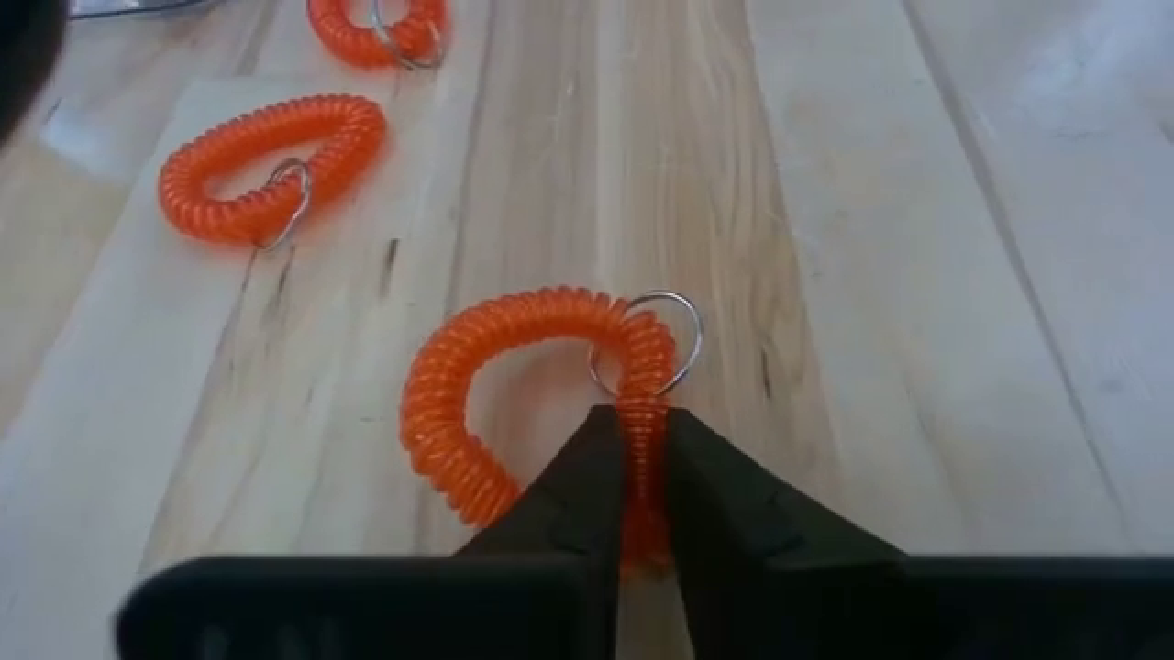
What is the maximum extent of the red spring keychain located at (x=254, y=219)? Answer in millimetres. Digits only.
48
